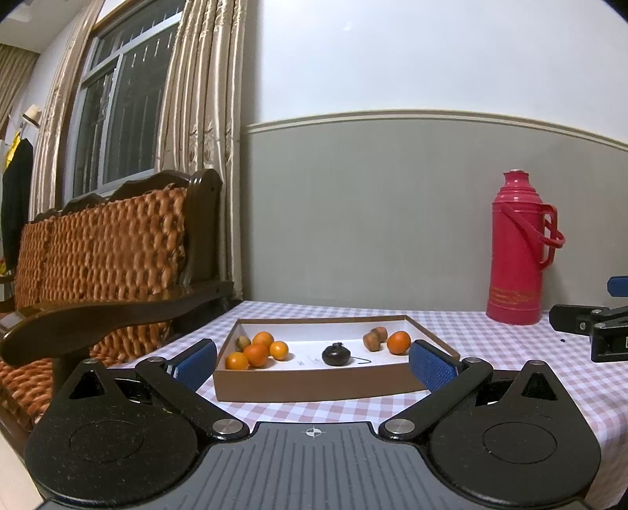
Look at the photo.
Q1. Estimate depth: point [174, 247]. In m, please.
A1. That's 0.729 m.

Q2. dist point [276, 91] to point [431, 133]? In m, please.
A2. 0.516 m or so.

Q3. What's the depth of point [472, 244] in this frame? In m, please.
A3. It's roughly 0.720 m from the lens.

